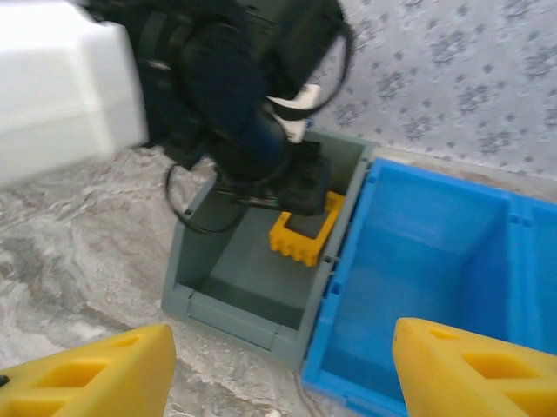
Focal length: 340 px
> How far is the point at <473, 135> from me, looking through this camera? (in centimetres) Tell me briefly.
The distance between the lens and the point at <473, 135> is 51.9 centimetres.
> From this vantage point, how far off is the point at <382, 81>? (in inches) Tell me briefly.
From where the picture was taken, the point at <382, 81> is about 19.7 inches away.
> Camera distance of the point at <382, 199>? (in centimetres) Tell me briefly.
The point at <382, 199> has a depth from the camera of 40.8 centimetres.
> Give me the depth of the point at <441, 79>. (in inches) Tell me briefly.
In this image, the depth of the point at <441, 79> is roughly 18.6 inches.
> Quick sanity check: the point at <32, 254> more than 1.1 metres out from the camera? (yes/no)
No.
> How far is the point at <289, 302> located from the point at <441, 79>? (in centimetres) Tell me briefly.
The distance of the point at <289, 302> from the point at <441, 79> is about 37.1 centimetres.
